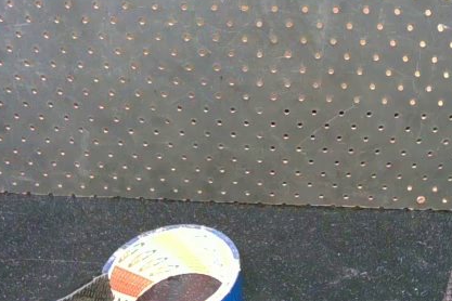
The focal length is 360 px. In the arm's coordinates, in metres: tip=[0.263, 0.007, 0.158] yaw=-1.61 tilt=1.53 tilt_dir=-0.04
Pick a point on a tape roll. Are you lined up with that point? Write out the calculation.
Tape roll: at (171, 270)
Spot straight below the gripper: below the image
Error right in the image ≈ -0.089 m
Error up in the image ≈ 0.138 m
Image right, in the arm's axes = (cos(yaw), sin(yaw)) = (cos(-1.61), sin(-1.61)) = (-0.039, -0.999)
Image up, in the arm's axes = (-sin(yaw), cos(yaw)) = (0.999, -0.039)
Move = error right · image right + error up · image up = -0.089 · (-0.039, -0.999) + 0.138 · (0.999, -0.039) = (0.141, 0.084) m
Target = tip + move = (0.263, 0.007) + (0.141, 0.084) = (0.404, 0.091) m
Distance to move = √(0.141² + 0.084²) = 0.164 m
Lined up (within 0.02 m)? 0.164 ≥ 0.02, so no
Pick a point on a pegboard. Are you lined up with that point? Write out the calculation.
Pegboard: at (391, 89)
Spot straight below the gripper: below the image
Error right in the image ≈ 0.097 m
Error up in the image ≈ 0.246 m
Image right, in the arm's axes = (cos(yaw), sin(yaw)) = (cos(-1.61), sin(-1.61)) = (-0.039, -0.999)
Image up, in the arm's axes = (-sin(yaw), cos(yaw)) = (0.999, -0.039)
Move = error right · image right + error up · image up = 0.097 · (-0.039, -0.999) + 0.246 · (0.999, -0.039) = (0.242, -0.106) m
Target = tip + move = (0.263, 0.007) + (0.242, -0.106) = (0.505, -0.099) m
Distance to move = √(0.242² + (-0.106)²) = 0.264 m
Lined up (within 0.02 m)? 0.264 ≥ 0.02, so no
